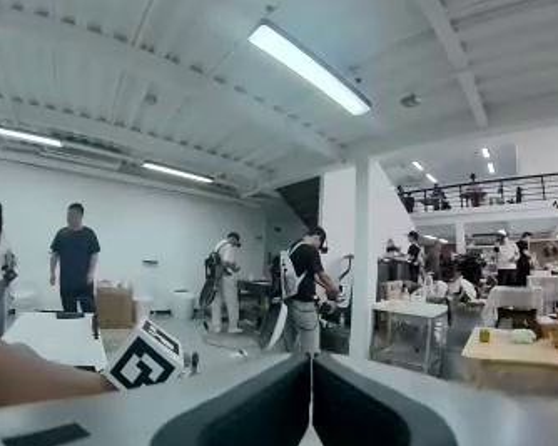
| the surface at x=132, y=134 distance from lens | 3.3 m |
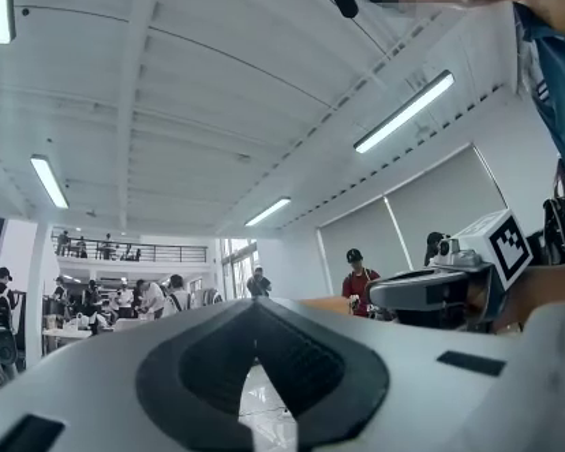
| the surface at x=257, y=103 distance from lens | 1.6 m |
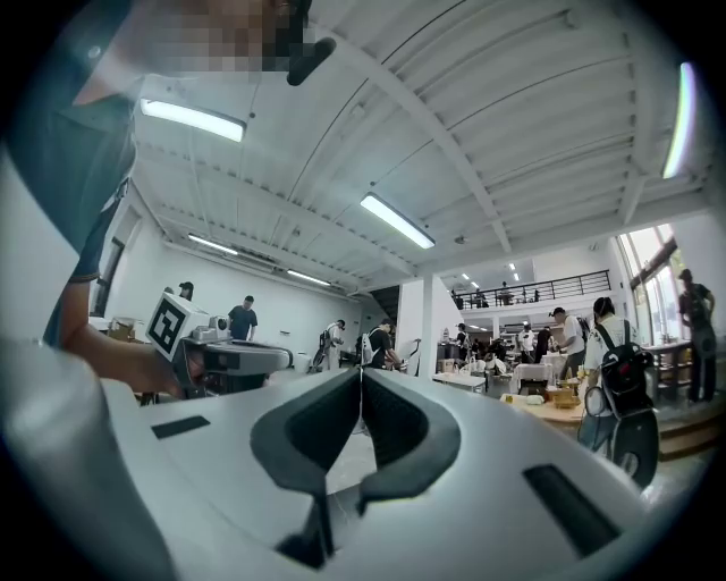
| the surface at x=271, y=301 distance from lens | 4.3 m |
